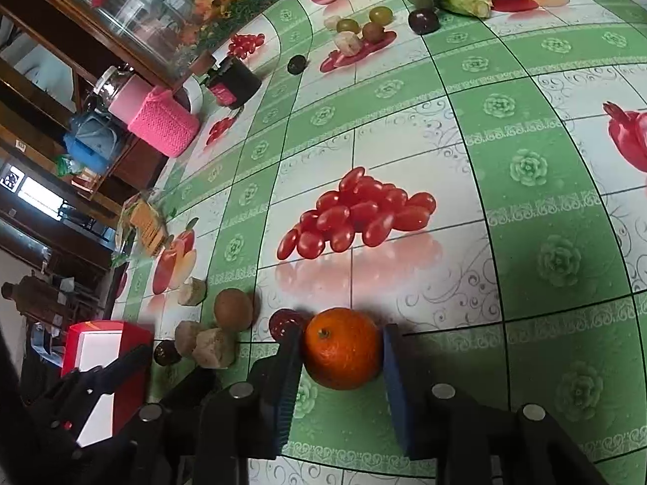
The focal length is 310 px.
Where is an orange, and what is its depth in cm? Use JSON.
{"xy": [342, 338], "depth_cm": 10.6}
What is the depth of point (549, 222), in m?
0.107
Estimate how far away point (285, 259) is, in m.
0.179
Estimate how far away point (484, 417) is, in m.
0.069
